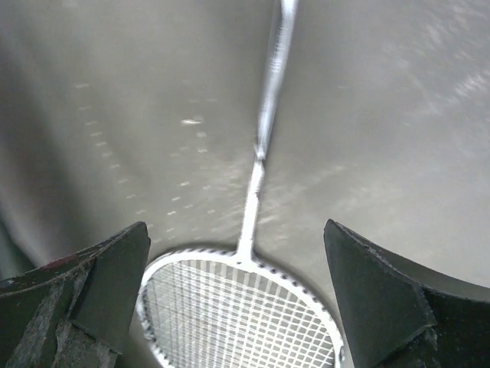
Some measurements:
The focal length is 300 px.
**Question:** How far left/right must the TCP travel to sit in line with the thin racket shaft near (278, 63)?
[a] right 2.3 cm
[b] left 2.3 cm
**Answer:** [a]

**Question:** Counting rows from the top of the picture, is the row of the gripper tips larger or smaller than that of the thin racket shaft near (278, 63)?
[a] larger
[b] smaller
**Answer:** [a]

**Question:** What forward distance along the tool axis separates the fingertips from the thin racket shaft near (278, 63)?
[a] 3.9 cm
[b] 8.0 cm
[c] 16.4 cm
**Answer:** [b]

